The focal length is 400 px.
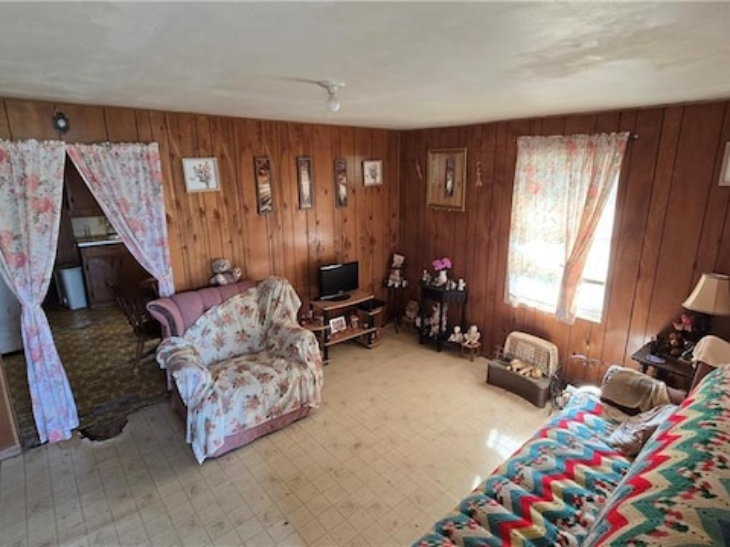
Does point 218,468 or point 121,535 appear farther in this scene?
point 218,468

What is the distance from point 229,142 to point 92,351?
2.71 metres

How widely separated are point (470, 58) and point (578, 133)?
2.00m

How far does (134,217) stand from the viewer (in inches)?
117

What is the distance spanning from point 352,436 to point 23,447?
2.22 metres

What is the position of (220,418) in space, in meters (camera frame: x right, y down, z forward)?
(-0.93, 0.93, 2.61)

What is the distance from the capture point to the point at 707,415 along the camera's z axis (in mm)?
1492

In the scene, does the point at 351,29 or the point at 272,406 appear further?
the point at 272,406

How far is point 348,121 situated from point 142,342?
113 inches

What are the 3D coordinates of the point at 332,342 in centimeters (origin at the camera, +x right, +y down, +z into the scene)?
(-31, 68, 399)

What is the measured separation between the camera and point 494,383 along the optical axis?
11.5 ft

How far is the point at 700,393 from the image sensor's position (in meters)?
1.70

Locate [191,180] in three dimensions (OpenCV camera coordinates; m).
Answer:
(-1.37, -0.74, 3.21)

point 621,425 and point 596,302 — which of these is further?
point 596,302

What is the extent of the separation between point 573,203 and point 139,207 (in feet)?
10.8

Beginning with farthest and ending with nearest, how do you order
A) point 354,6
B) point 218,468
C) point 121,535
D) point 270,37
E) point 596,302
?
point 596,302 > point 218,468 > point 121,535 > point 270,37 > point 354,6

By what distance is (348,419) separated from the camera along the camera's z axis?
3077mm

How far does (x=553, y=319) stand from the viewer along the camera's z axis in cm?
345

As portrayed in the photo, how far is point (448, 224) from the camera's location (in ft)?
13.7

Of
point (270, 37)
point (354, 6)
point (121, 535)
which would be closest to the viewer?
point (354, 6)

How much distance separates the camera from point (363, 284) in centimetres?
462

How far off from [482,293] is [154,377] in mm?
3210

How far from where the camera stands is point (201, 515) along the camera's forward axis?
7.38 ft
